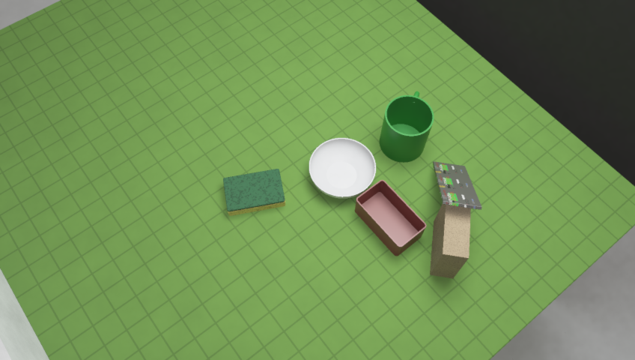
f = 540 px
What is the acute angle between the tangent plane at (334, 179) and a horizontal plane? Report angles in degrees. approximately 0 degrees
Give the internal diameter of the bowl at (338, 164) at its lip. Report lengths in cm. approximately 12.3 cm
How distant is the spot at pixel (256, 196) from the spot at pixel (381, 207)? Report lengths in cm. approximately 23.6 cm
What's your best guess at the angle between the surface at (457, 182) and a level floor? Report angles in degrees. approximately 42 degrees
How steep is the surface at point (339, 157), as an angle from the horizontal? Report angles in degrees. approximately 25 degrees
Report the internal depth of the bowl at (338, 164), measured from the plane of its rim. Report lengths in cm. approximately 3.5 cm
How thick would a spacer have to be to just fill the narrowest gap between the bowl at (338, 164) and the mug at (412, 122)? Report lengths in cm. approximately 3.5 cm
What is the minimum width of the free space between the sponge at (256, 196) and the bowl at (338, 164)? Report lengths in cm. approximately 5.5 cm
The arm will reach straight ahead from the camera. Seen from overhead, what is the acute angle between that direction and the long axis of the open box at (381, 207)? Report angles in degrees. approximately 39 degrees
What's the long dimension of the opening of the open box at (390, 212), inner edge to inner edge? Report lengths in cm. approximately 11.6 cm
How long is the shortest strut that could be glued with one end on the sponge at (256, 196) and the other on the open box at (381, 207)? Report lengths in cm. approximately 13.1 cm
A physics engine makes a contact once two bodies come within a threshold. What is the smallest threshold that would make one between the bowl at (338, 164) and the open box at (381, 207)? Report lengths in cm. approximately 0.7 cm
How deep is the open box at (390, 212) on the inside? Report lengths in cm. approximately 4.7 cm
